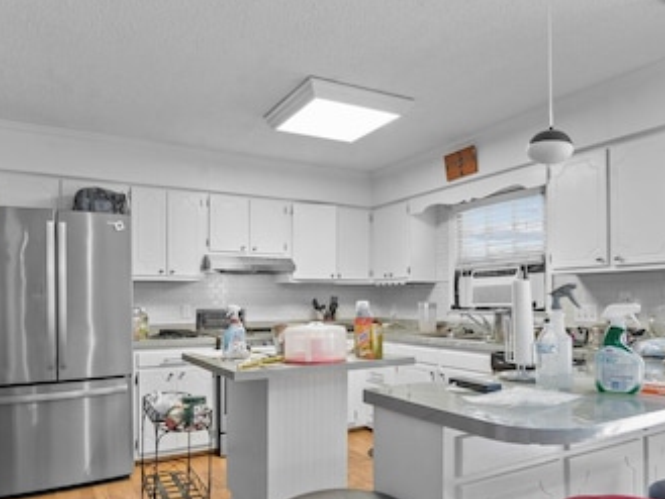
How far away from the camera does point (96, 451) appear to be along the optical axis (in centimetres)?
345

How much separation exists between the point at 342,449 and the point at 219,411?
1.73 meters

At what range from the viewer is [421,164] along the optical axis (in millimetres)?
4843

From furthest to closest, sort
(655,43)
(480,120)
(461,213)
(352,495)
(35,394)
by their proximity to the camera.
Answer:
(461,213) > (480,120) > (35,394) > (655,43) > (352,495)

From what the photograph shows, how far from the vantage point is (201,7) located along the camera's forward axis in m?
2.42

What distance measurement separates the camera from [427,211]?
499 centimetres

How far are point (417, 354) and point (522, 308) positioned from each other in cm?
266

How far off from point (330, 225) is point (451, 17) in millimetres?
2899

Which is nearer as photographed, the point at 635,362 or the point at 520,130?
the point at 635,362

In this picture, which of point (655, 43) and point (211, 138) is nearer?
point (655, 43)

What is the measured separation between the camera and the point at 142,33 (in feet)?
8.70

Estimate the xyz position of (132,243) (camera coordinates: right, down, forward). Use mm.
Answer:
(-1506, -32, 4062)

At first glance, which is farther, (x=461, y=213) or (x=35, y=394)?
(x=461, y=213)

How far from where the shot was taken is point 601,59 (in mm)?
2976

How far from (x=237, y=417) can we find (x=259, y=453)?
309mm

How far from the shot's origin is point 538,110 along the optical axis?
3.68m

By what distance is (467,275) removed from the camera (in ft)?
15.3

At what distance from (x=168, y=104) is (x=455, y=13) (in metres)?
1.95

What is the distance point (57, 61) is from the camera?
2.93 m

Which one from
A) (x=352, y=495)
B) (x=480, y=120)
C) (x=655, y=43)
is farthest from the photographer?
(x=480, y=120)

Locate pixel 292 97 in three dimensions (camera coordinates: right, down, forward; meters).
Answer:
(-0.25, -0.91, 3.37)

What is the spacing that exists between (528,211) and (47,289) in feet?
11.4

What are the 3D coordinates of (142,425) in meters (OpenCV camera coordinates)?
(-1.41, 1.32, 3.90)
